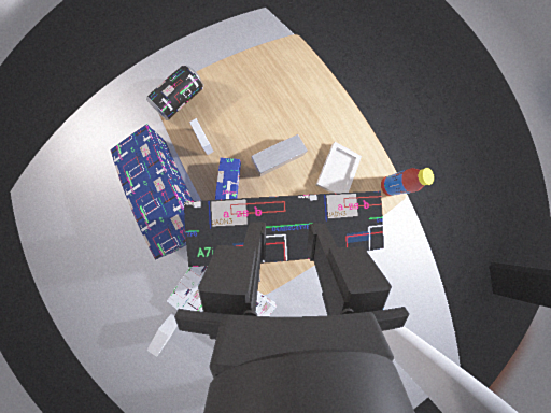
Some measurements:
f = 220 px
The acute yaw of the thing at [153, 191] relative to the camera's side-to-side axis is 61°.
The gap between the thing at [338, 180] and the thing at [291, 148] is 5 cm.
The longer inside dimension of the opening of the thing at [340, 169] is 8 cm.
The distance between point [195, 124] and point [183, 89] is 8 cm.
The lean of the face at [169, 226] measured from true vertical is 90°.
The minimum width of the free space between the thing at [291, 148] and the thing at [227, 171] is 2 cm.
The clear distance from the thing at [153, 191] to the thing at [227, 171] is 4 cm.
